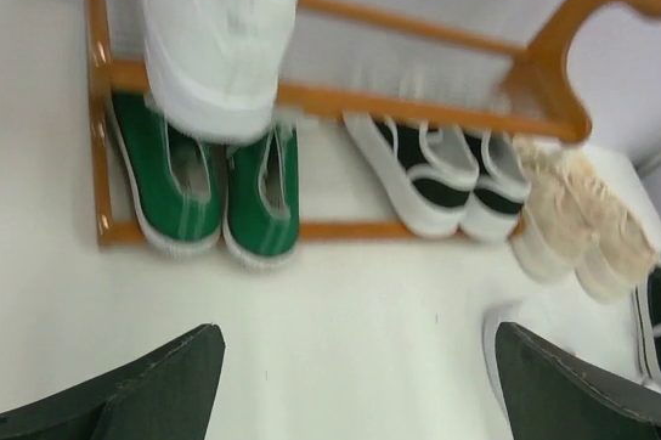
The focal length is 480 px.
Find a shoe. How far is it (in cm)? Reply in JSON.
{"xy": [170, 169], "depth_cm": 37.3}
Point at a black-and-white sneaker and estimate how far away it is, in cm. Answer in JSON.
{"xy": [424, 167], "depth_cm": 49.8}
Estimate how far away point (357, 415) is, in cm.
43.3
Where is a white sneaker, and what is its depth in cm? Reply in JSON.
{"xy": [216, 35], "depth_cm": 24.9}
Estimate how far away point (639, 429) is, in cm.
7.2
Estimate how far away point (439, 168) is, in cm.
49.1
